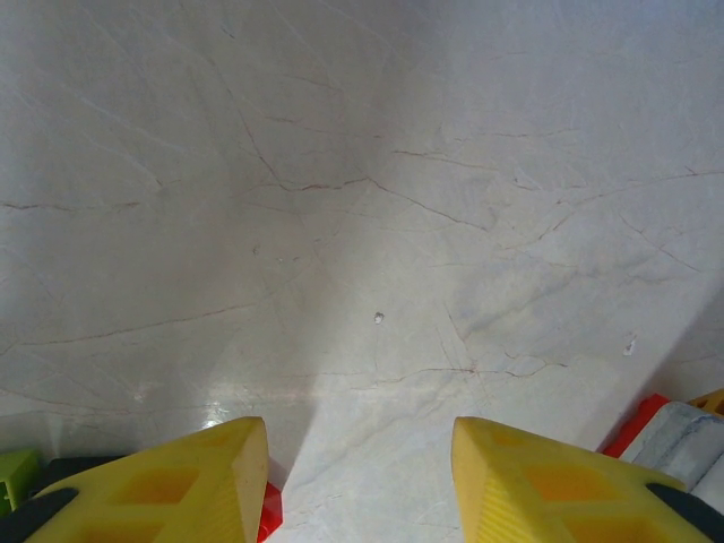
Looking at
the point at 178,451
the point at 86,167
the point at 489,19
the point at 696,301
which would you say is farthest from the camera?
the point at 696,301

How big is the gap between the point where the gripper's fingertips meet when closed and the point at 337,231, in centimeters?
10.9

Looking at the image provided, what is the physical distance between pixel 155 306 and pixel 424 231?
0.116 meters

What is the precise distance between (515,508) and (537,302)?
0.548 feet

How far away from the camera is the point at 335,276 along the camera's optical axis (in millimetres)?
190

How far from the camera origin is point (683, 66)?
20.7cm

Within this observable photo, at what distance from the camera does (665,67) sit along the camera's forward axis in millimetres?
205

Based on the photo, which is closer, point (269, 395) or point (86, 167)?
point (86, 167)

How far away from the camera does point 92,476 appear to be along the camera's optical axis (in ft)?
0.213

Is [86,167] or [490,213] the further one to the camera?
[490,213]

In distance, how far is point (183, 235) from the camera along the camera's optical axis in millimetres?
175

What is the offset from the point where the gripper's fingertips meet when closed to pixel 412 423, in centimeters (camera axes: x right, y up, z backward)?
(2.6, -3.6, -11.7)

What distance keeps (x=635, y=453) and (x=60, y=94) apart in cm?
28.7

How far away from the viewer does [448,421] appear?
8.43 inches

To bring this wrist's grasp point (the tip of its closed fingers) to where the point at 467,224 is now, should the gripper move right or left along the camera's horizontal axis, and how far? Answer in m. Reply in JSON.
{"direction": "right", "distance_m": 0.049}

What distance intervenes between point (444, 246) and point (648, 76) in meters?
0.126

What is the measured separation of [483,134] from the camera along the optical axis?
0.633 feet

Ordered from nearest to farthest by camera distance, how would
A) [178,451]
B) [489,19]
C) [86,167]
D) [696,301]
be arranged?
[178,451]
[86,167]
[489,19]
[696,301]

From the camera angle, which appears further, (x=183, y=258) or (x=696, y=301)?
(x=696, y=301)

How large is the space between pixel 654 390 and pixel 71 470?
27.9cm

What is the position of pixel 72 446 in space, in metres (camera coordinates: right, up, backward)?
(-0.116, -0.071, -0.180)

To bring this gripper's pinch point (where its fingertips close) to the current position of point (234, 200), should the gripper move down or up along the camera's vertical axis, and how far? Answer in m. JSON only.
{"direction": "up", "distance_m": 0.064}

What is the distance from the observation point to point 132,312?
176 mm

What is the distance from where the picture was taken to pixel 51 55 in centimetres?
15.6

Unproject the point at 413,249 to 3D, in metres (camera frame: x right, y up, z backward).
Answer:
(0.025, 0.010, -0.196)

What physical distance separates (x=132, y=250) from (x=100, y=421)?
0.238ft

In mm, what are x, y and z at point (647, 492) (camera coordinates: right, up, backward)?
(40, -30, -61)
